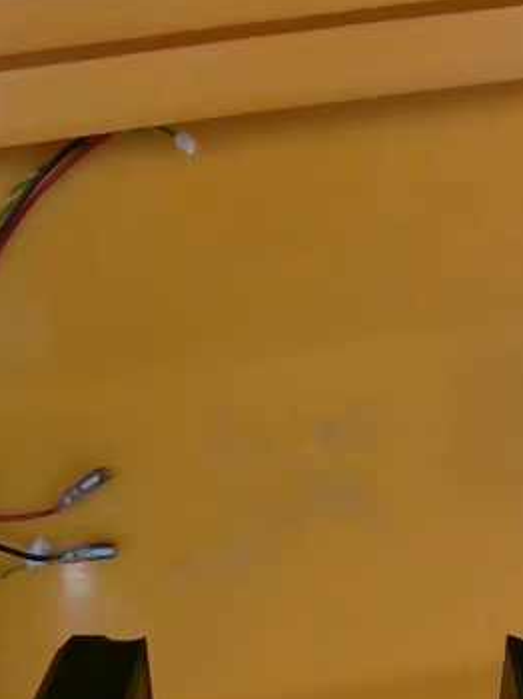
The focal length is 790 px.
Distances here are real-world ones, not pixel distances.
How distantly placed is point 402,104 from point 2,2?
0.116 metres

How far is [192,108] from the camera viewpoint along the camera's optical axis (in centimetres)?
16.3

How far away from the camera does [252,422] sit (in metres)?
0.267

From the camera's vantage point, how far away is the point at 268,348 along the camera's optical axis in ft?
0.840

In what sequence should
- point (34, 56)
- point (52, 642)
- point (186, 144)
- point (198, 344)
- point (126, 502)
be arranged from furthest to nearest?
point (52, 642)
point (126, 502)
point (198, 344)
point (186, 144)
point (34, 56)

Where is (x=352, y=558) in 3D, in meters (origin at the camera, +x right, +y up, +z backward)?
(0.033, -0.075, -0.291)

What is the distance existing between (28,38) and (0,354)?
12.2 cm

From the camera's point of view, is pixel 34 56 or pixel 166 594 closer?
pixel 34 56

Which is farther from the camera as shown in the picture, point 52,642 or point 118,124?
point 52,642

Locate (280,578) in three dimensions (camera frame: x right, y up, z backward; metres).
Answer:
(0.007, -0.082, -0.294)

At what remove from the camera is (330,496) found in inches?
11.00

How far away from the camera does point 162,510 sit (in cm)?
28.1

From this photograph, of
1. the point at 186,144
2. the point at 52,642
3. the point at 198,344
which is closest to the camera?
the point at 186,144

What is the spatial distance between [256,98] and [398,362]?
121 mm

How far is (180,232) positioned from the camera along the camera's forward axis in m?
0.240

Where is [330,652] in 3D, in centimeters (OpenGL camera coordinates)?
(2.7, -11.4, -30.9)

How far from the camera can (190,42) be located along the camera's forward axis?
0.158 metres

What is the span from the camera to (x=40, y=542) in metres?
0.284

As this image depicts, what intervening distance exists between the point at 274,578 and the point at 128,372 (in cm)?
9.5

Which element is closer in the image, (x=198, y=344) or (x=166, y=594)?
(x=198, y=344)

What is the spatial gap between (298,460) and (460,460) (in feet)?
0.185

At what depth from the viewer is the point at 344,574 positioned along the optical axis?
0.293 m

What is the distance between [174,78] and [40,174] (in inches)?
3.33
